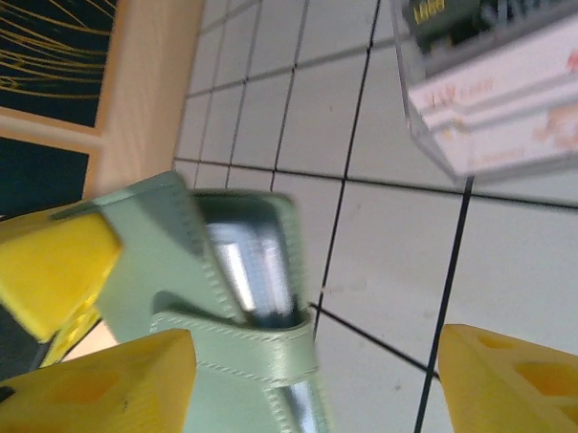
how do i move the hand so it points straight at the strap at [271, 357], left/right and up/down
1.2 centimetres left, 1.7 centimetres down
Along the gripper's pointing direction, how far is the fingertip plane from the strap at [271, 357]?
1.2 centimetres
